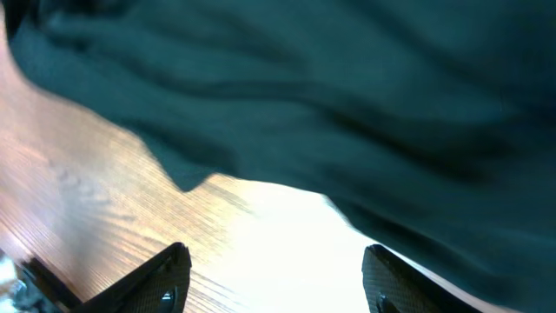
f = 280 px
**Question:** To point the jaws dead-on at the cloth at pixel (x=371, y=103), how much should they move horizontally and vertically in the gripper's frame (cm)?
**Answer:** right 6.1 centimeters and up 2.7 centimeters

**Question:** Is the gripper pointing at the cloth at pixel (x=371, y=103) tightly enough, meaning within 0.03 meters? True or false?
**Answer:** false

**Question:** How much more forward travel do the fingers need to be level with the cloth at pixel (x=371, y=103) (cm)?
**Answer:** around 10.7 centimeters

